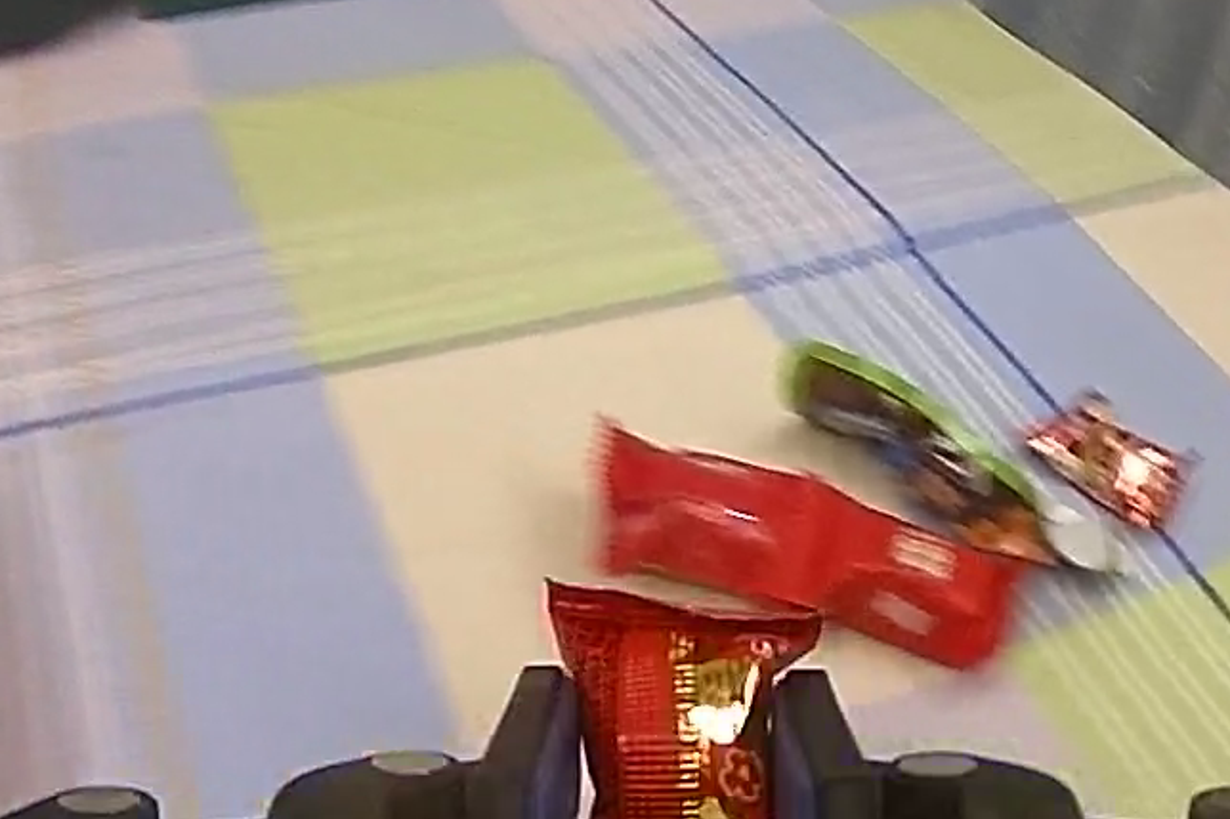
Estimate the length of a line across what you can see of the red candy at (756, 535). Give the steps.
Actual span ≈ 11.3 cm
Opposite edges: (598, 491), (1012, 608)
Span in the image = √((1012 - 598)² + (608 - 491)²) = 430 px
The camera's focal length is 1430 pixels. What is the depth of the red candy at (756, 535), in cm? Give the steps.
Depth = focal length · actual span / span in the image = 1430 · 11.3 / 430 = 37.6 cm
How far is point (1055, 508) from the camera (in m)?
0.42
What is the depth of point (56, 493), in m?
0.38
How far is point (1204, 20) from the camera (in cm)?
124.4
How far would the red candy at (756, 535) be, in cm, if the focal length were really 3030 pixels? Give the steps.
Depth = focal length · actual span / span in the image = 3030 · 11.3 / 430 = 79.6 cm
